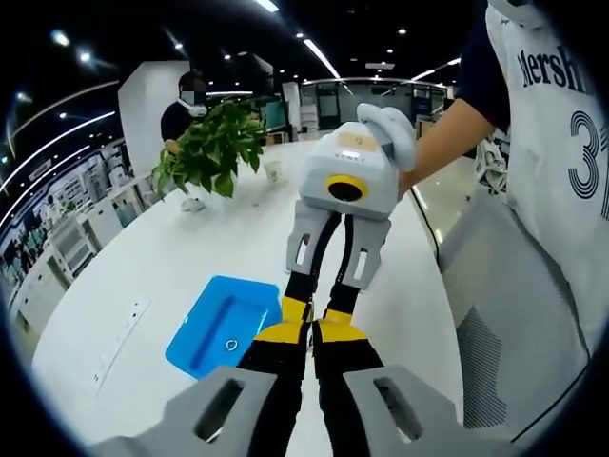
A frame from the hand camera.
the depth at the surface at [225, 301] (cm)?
31.2
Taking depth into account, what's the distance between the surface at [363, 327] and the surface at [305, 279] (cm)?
16.1
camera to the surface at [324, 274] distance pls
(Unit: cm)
35.6
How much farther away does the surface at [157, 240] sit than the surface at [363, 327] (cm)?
27.3
